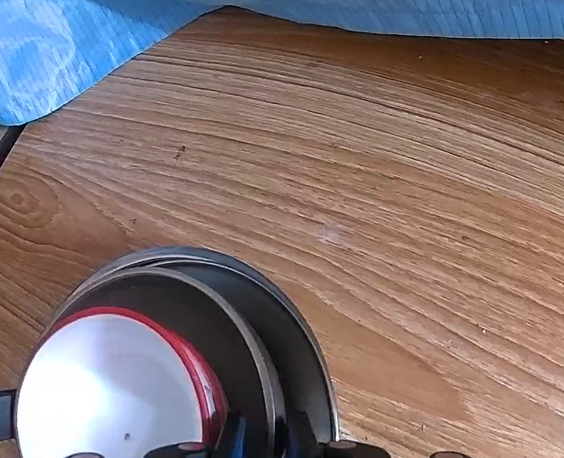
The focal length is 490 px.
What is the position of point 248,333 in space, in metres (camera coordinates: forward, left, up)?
(0.149, 0.010, -0.032)

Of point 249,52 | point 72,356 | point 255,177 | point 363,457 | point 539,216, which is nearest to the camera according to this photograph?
point 363,457

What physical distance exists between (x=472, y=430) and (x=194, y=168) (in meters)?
0.199

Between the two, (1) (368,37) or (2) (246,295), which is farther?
(1) (368,37)

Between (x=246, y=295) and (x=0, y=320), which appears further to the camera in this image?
(x=0, y=320)

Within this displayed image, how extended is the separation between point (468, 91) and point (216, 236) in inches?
6.11

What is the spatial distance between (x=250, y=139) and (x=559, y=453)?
0.722ft

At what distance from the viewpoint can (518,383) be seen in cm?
18.1

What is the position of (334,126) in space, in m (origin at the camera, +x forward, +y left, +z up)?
(0.258, -0.028, 0.055)

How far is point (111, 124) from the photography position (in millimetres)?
316

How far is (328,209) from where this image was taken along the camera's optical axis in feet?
0.786

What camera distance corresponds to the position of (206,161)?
0.903 feet

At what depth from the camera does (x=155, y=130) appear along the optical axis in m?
0.299

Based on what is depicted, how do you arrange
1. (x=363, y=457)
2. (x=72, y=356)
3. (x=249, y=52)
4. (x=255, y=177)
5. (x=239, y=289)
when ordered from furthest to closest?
(x=249, y=52), (x=255, y=177), (x=239, y=289), (x=72, y=356), (x=363, y=457)

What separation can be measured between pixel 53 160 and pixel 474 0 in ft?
0.931

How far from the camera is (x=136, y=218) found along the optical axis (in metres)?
0.276

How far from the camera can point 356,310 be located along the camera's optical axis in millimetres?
215

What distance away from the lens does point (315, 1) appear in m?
0.231

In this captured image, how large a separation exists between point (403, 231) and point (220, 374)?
0.117 m

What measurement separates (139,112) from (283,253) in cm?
15.0

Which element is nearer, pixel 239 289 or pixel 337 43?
pixel 239 289

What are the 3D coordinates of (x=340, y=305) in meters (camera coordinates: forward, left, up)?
(0.219, -0.027, -0.034)

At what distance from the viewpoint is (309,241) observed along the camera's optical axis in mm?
236
